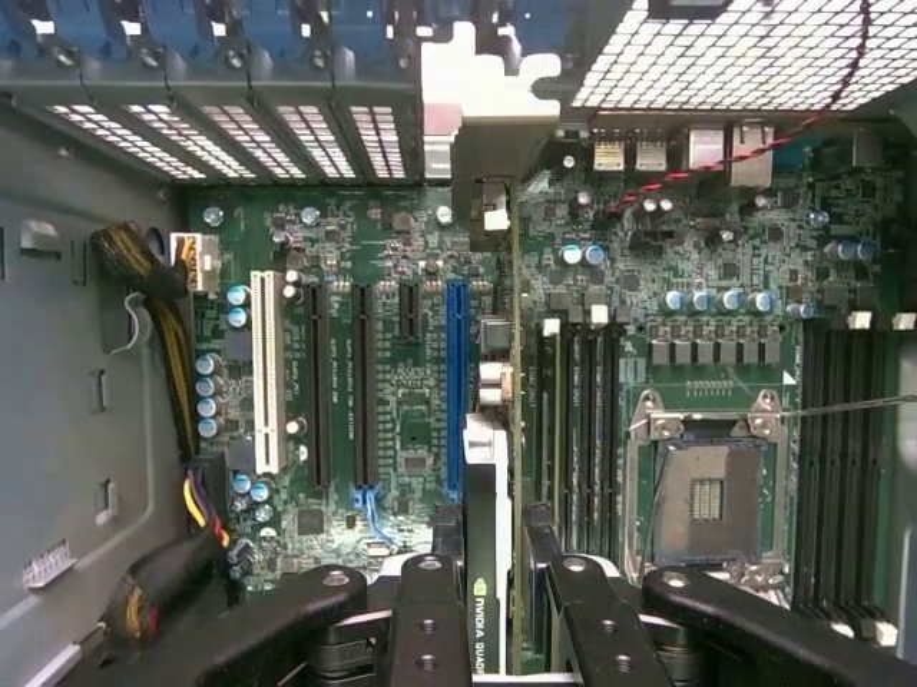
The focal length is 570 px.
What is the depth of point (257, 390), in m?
0.236
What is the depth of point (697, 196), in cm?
25.1
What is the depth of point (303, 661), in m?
0.092
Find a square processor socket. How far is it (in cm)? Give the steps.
Position in the image: (708, 515)
Opposite edges: (706, 562), (712, 439)
Size in the image = √((712 − 706)² + (562 − 439)²) = 123 px
Physical size ≈ 5.8 cm
Depth = focal length × physical size ÷ size in the image = 570 × 5.8 ÷ 123 = 26.9 cm
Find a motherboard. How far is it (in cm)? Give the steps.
Position in the image: (354, 328)
Opposite edges: (198, 363), (809, 378)
Size in the image = √((809 − 198)² + (378 − 363)²) = 611 px
Physical size ≈ 27.5 cm
Depth = focal length × physical size ÷ size in the image = 570 × 27.5 ÷ 611 = 25.7 cm
